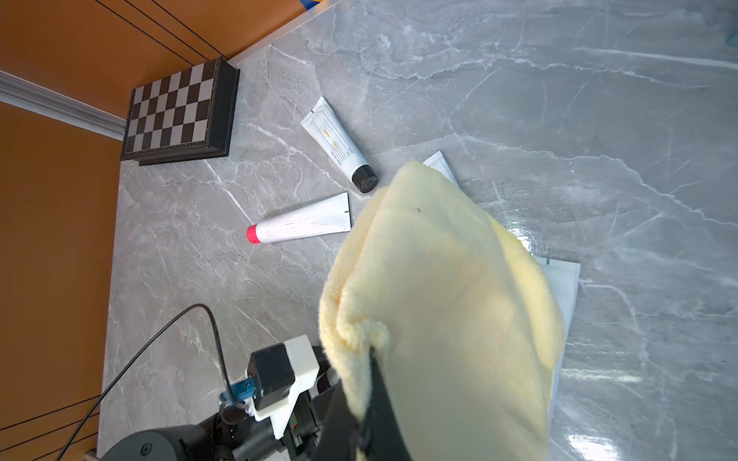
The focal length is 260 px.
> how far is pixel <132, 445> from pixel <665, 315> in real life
41.4cm
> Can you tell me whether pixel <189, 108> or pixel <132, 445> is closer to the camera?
pixel <132, 445>
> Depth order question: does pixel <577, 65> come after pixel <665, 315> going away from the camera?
yes
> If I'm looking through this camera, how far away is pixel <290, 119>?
41.9cm
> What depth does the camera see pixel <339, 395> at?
7.5cm
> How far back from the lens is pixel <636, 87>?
23.2cm
